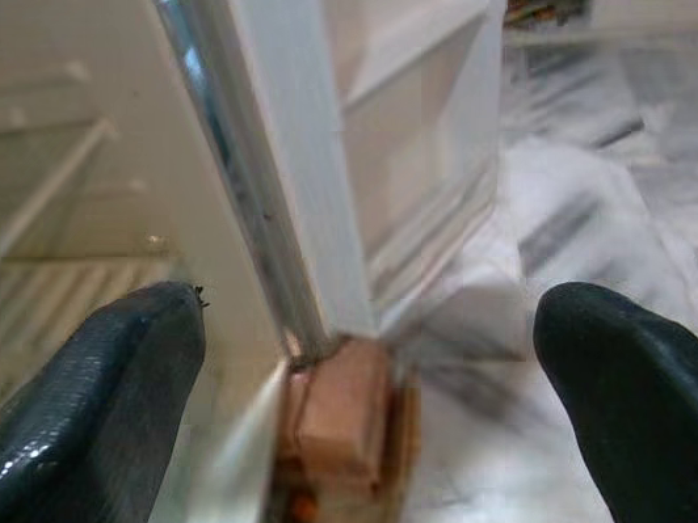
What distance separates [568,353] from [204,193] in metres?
0.56

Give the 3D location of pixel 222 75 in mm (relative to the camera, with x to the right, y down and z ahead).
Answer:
(-125, -184, 534)

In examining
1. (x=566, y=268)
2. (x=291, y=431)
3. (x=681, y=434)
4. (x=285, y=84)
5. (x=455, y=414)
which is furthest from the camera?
(x=566, y=268)

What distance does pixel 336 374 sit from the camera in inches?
32.50

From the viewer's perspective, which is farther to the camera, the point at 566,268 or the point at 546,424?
the point at 566,268

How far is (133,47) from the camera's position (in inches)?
19.96

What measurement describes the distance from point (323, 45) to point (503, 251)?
2.785 feet

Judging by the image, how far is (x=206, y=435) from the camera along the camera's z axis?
72.1 centimetres

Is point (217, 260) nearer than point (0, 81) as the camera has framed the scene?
No

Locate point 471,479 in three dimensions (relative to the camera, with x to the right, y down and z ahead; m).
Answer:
(0.199, 0.353, 0.860)

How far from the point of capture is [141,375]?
0.07 m

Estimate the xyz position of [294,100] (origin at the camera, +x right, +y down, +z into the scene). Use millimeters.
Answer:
(-54, -159, 535)

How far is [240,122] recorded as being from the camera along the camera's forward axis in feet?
1.84

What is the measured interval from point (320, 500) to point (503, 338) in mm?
459

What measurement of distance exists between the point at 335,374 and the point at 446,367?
0.28m

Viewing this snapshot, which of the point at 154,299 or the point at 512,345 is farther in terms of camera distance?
the point at 512,345

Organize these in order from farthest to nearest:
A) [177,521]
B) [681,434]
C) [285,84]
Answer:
[177,521] > [285,84] > [681,434]

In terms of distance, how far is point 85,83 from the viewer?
0.53 m

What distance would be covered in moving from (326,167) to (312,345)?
0.31m

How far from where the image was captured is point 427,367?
3.364ft

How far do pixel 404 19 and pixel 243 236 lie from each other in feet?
1.09

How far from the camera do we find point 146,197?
0.61 m

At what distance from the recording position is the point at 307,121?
1.798 ft
